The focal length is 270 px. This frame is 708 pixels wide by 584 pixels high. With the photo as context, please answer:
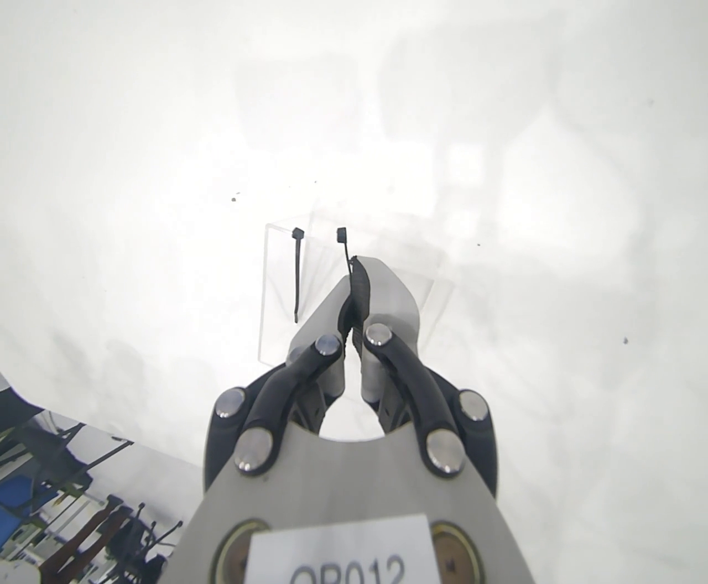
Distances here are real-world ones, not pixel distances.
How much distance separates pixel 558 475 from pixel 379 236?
0.726 feet

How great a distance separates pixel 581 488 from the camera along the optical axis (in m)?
0.182

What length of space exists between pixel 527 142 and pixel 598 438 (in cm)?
19.2

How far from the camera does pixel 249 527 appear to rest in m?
0.056

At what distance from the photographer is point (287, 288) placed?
0.591 feet

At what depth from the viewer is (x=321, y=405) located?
0.074 m

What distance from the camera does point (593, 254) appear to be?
4.76 inches

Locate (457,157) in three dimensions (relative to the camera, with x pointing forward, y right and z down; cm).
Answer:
(11.9, 4.8, -5.8)

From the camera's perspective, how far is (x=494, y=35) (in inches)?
3.82

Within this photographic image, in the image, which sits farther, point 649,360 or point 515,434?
point 515,434

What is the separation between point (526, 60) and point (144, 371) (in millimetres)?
416

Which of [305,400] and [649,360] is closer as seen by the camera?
[305,400]

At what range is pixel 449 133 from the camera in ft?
0.379

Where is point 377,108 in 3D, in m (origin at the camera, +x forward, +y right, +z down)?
(0.118, 0.010, -0.081)

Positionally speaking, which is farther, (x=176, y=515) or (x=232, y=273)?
(x=176, y=515)

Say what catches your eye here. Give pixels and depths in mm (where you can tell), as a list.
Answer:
- worktop (553, 167): 111 mm
- zip tie (341, 235)

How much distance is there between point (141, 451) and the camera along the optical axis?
7.472 feet

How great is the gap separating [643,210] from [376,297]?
0.125 meters
